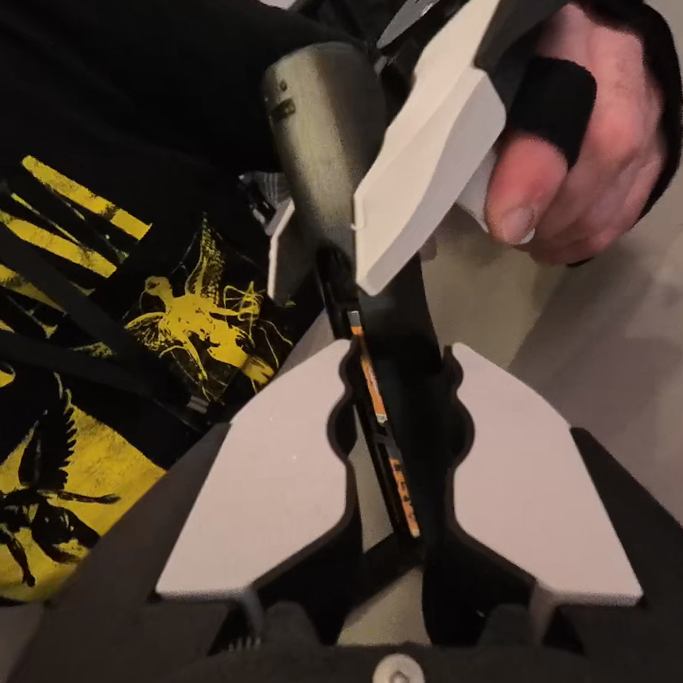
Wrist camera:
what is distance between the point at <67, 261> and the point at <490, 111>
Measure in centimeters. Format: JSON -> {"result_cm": 29.3}
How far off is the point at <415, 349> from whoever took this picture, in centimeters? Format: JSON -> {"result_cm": 12.9}
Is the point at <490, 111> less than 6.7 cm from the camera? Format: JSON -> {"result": false}
